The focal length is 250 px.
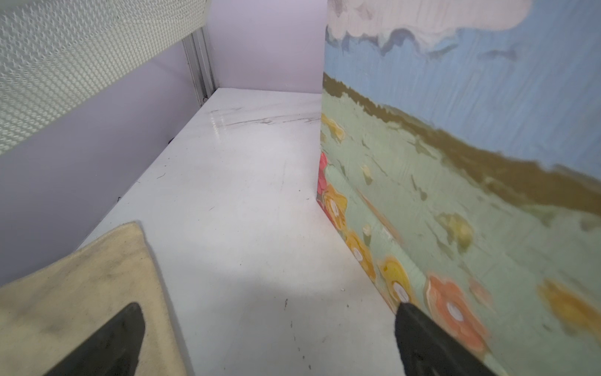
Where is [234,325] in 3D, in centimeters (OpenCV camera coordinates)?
(-4.8, 9.1, 17.9)

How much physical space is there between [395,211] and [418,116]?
54 mm

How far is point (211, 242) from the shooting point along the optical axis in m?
0.223

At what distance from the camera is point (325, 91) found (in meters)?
0.177

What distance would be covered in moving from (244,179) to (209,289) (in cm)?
11.7

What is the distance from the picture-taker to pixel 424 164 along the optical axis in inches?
4.60

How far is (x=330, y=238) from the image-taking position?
0.228 m

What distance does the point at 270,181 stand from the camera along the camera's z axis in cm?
27.5

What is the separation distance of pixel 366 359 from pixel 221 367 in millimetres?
93

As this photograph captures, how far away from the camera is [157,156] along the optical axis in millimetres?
305

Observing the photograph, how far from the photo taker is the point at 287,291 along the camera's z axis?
0.642 feet

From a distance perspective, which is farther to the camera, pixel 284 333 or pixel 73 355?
pixel 284 333

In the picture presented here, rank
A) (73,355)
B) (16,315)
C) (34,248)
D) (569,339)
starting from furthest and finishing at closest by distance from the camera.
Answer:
(34,248), (16,315), (569,339), (73,355)

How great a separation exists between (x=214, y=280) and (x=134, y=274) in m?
0.066

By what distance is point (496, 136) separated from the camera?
8.7 cm

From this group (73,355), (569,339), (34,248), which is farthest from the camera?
(34,248)

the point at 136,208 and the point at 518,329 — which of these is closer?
the point at 518,329

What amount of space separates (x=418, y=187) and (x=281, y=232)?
13.5cm

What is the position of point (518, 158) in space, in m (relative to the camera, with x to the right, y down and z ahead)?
(0.065, -0.009, 0.083)

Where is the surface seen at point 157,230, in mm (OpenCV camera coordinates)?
(-139, 39, 231)

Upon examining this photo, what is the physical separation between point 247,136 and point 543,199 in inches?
11.65

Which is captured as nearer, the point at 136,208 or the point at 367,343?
the point at 367,343

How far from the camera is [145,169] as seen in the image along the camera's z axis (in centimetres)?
30.5
